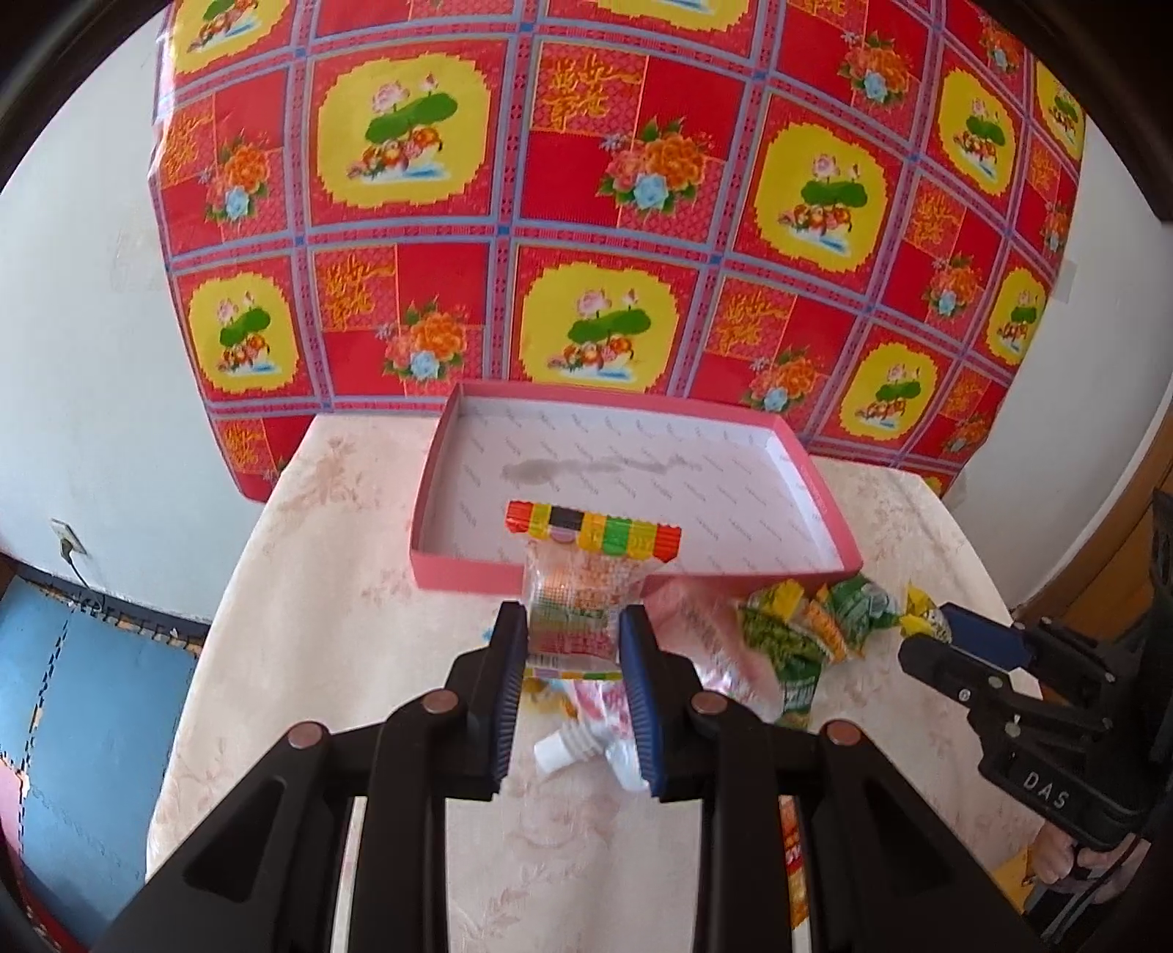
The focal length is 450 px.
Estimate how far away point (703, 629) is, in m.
0.157
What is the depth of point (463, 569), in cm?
22.1
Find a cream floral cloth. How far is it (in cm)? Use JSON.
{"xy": [323, 630], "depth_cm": 20.6}
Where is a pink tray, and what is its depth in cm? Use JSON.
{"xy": [726, 474], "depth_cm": 34.0}
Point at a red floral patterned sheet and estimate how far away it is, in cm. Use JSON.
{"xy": [808, 213], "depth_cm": 23.9}
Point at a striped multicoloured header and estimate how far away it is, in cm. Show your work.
Pixel: (605, 534)
Edges: (506, 516), (678, 547)
Size in the image = √((678 − 506)² + (547 − 516)²) = 175 px
Physical size ≈ 5.1 cm
Depth = focal length × physical size / size in the image = 450 × 5.1 / 175 = 13.1 cm
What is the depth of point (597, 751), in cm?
16.9
